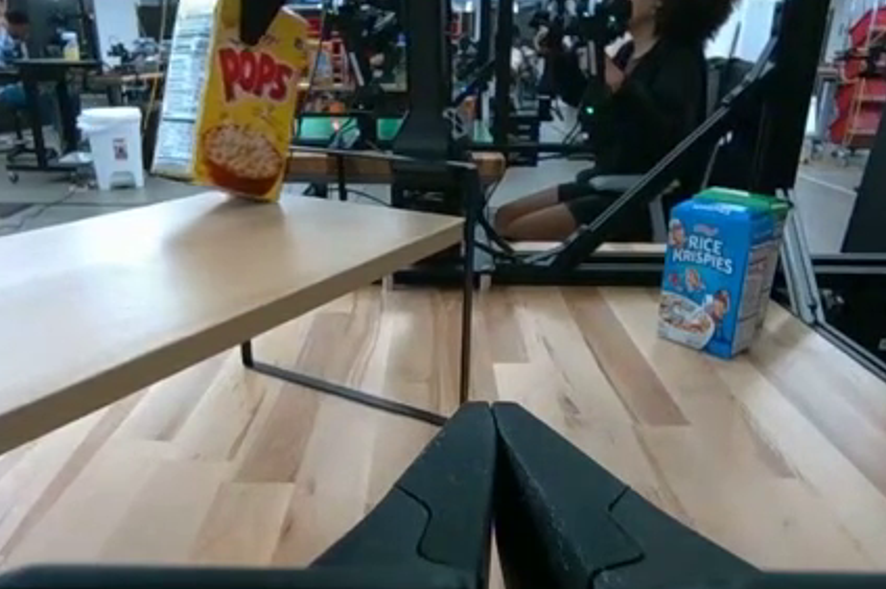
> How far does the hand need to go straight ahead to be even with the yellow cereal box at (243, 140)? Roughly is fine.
Approximately 0.34 m.
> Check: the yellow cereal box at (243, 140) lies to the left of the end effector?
Yes.
